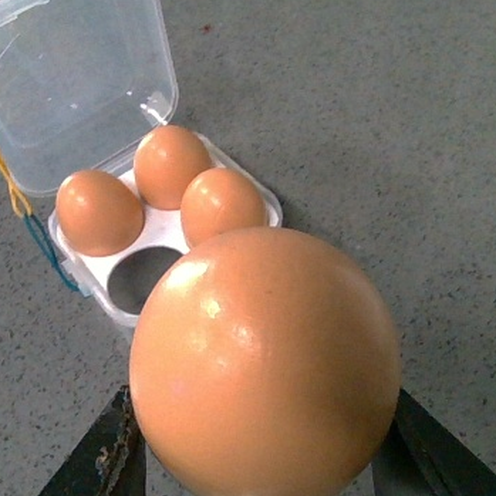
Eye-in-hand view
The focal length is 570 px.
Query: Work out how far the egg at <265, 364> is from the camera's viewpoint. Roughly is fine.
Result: 3in, roughly.
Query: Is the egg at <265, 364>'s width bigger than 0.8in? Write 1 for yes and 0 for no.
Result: 1
